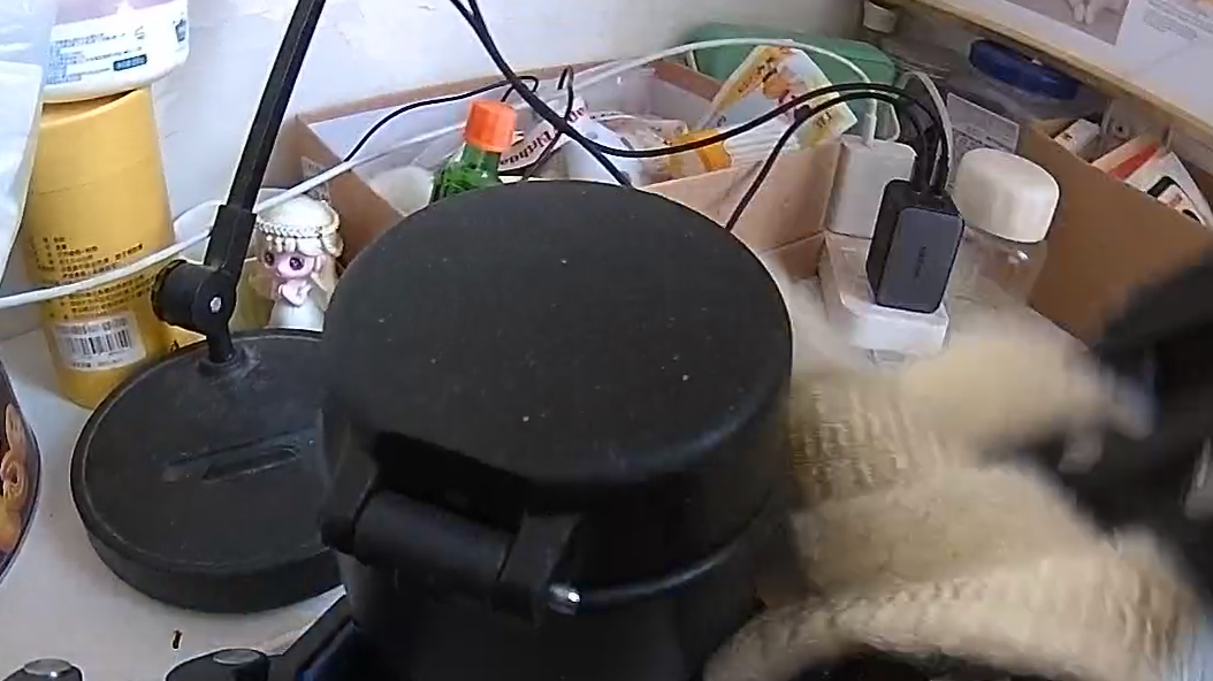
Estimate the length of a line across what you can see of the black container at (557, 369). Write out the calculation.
Real span: about 5.1 cm
Edge pixels: (325, 517), (782, 517)
Span in pixels = 782 - 325 = 457 px
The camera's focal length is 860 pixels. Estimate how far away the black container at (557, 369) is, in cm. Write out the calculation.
Depth = focal length * real span / span in pixels = 860 * 5.1 / 457 = 9.6 cm
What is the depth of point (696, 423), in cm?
8.4
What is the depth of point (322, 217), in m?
0.40
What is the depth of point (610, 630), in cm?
9.0
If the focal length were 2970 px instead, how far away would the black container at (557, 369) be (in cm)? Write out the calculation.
Depth = focal length * real span / span in pixels = 2970 * 5.1 / 457 = 33.1 cm
